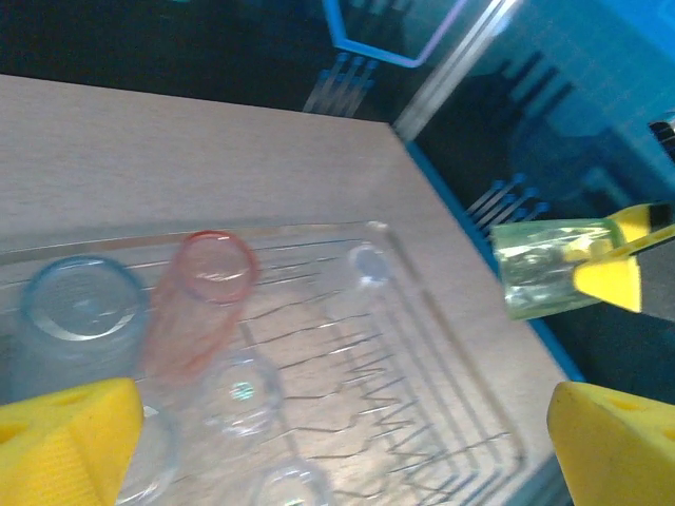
**Question:** From the camera, how far is point x=84, y=103? (in metres)
**Answer:** 0.54 meters.

**Question:** I'd like to know the distance between point x=17, y=177 and point x=660, y=390. (in metres)
**Answer:** 0.94 meters.

**Question:** Judging from the image, how far is point x=109, y=326 from point x=84, y=103? (in metres)
**Answer:** 0.44 meters.

**Question:** Checking: how far is point x=17, y=177 from my camera right now? (in metres)
**Answer:** 0.43 meters.

**Question:** whether point x=227, y=397 is farther from the viewer than point x=660, y=390
**Answer:** No.

**Question:** Which is farther away in this picture, point x=484, y=196 or point x=109, y=326?
**Answer:** Point x=484, y=196.

**Question:** distance from point x=484, y=196 to point x=604, y=151? (in metres)
**Answer:** 0.23 meters.

**Question:** Along the viewing direction, how far away is point x=604, y=151? (in metres)
**Answer:** 0.68 meters.

